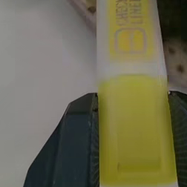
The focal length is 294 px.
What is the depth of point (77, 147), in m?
0.067
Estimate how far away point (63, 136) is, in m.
0.069
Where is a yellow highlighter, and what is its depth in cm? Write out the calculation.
Pixel: (132, 67)
Opposite edges: (97, 63), (163, 60)
Size in pixels = sqrt((163 - 97)**2 + (63 - 60)**2) = 66 px
Physical size ~ 2.3 cm
Depth = focal length * physical size / size in pixels = 294 * 2.3 / 66 = 10.2 cm
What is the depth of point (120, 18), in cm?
11.2
